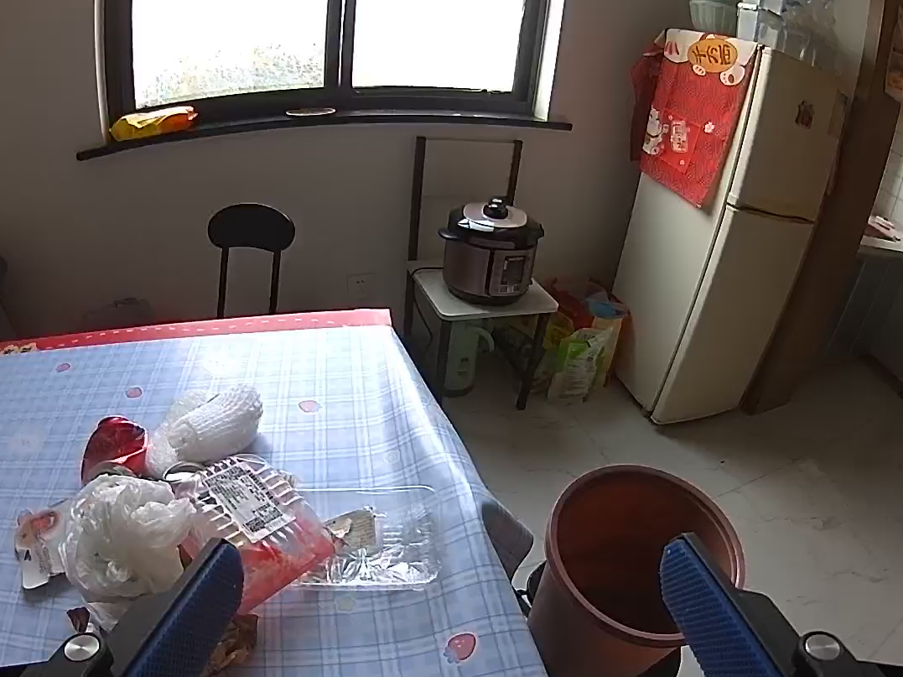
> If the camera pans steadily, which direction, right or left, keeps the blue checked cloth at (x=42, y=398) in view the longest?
Left.
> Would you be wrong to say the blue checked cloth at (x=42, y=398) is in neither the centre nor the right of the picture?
No.
